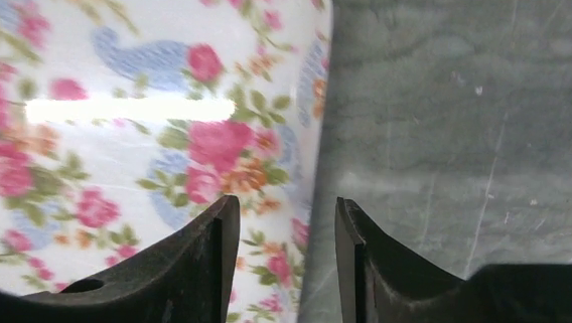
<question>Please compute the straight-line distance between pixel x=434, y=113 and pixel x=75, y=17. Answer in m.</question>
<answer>0.133 m</answer>
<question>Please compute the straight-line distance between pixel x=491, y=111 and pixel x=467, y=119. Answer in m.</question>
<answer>0.009 m</answer>
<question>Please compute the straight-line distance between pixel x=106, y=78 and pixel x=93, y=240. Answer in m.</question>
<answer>0.078 m</answer>
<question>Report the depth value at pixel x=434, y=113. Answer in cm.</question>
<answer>16.2 cm</answer>
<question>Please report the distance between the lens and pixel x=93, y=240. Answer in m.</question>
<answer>0.199 m</answer>
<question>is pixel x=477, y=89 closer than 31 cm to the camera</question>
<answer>yes</answer>
